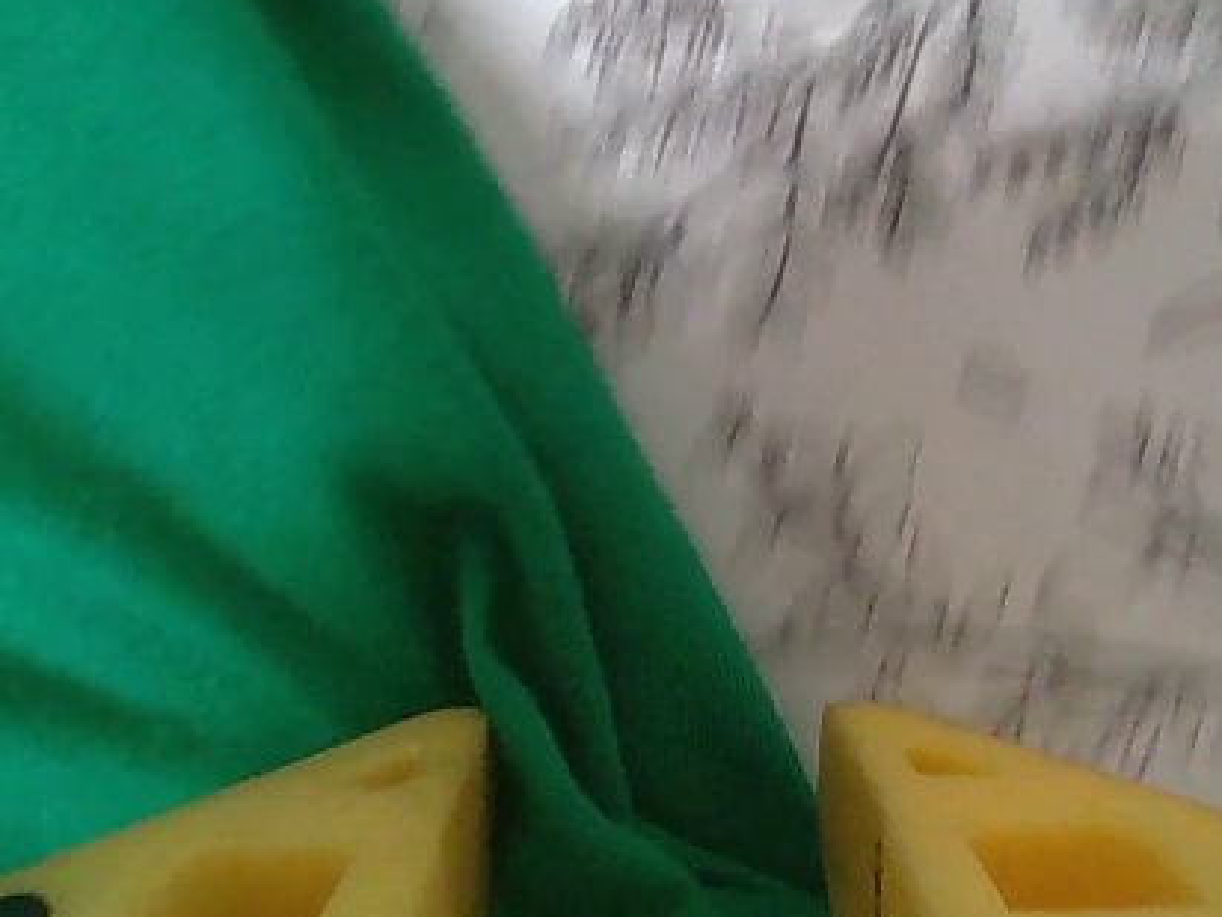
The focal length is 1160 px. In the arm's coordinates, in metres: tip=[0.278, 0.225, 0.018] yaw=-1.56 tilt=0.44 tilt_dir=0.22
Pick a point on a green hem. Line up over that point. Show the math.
Green hem: at (642, 799)
Where the gripper would land: (665, 755)
Gap right in the picture ≈ -0.002 m
Gap up in the picture ≈ -0.004 m
Picture right, in the arm's axes = (cos(yaw), sin(yaw)) = (cos(-1.56), sin(-1.56)) = (0.011, -1.000)
Picture up, in the arm's axes = (-sin(yaw), cos(yaw)) = (1.000, 0.011)
Move = gap right × picture right + gap up × picture up = -0.002 × (0.011, -1.000) + (-0.004) × (1.000, 0.011) = (-0.004, 0.002) m
Goal = tip + move = (0.278, 0.225) + (-0.004, 0.002) = (0.274, 0.227) m
Distance to move = √((-0.004)² + 0.002²) = 0.004 m
Already lined up (within 0.02 m)? 0.004 < 0.02, so yes
